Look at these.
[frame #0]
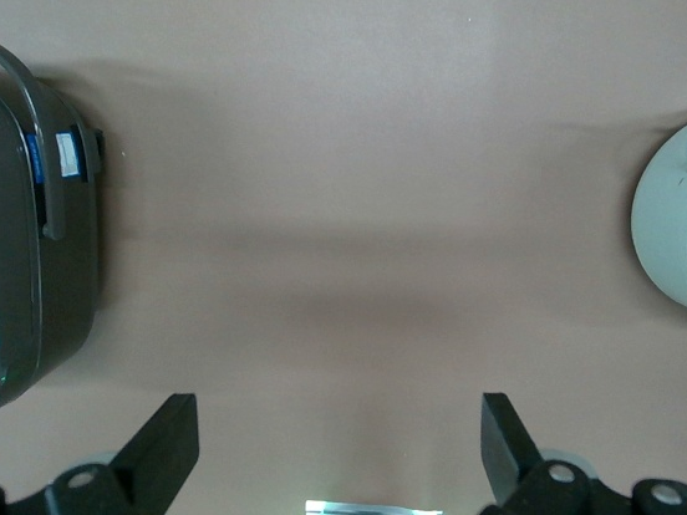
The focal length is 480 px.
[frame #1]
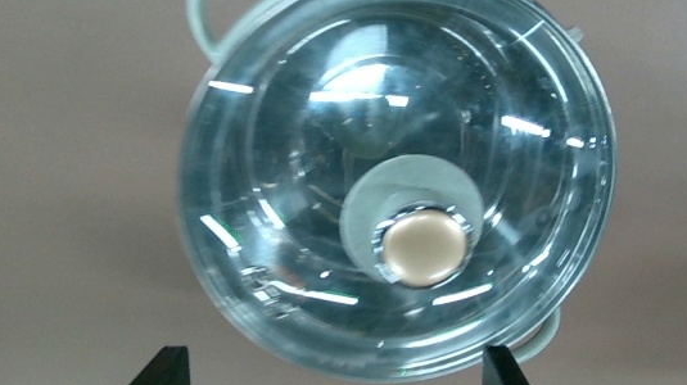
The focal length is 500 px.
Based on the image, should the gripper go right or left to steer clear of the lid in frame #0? right
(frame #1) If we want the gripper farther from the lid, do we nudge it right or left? left
